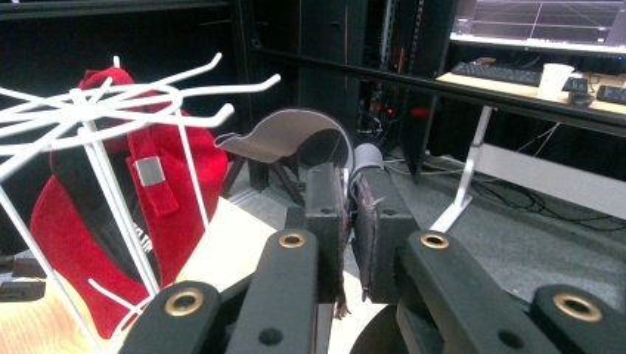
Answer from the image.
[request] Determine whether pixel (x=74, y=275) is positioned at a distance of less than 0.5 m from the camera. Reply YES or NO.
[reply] YES
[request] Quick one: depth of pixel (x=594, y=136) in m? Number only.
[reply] 1.40
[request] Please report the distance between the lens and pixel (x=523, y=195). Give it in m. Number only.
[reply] 1.79
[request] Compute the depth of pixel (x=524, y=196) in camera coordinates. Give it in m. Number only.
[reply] 1.78
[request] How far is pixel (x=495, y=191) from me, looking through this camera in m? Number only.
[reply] 1.83
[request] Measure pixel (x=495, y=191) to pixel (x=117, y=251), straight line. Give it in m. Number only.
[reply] 1.94
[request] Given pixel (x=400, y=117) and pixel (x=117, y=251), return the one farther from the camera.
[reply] pixel (x=400, y=117)
